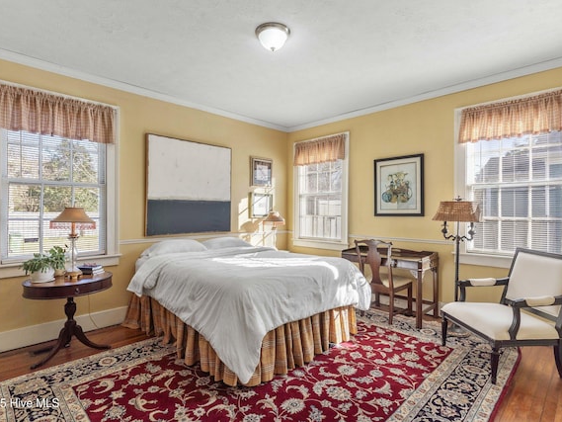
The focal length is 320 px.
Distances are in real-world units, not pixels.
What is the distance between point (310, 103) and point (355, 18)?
1.95 m

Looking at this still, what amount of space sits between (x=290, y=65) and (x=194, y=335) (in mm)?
2668

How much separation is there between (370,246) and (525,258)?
55.1 inches

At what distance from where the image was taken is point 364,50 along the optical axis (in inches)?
115

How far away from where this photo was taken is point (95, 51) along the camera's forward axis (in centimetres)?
298

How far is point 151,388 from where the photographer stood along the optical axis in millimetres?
2280

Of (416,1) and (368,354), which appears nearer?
(416,1)

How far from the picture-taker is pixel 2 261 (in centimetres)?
299

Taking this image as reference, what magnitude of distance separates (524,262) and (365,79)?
2393 mm

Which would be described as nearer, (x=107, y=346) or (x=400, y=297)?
(x=107, y=346)

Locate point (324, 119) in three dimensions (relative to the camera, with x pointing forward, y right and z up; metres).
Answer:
(5.05, 0.69, 1.45)

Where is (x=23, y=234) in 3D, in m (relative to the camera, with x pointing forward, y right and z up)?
(3.12, -2.47, -0.23)

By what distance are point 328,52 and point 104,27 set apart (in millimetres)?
1884

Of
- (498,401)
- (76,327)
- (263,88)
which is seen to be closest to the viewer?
(498,401)

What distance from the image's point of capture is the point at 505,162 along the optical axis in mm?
3394

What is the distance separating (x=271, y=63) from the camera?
126 inches

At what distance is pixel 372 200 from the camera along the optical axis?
14.7 ft

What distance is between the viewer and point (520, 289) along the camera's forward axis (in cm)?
276

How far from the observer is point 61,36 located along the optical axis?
107 inches

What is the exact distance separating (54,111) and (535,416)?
15.1ft

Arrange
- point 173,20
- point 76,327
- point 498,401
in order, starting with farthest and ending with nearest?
point 76,327
point 173,20
point 498,401

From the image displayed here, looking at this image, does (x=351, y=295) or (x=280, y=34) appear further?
(x=351, y=295)

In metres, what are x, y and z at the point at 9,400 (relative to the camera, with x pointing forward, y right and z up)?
(2.16, -1.80, -1.26)
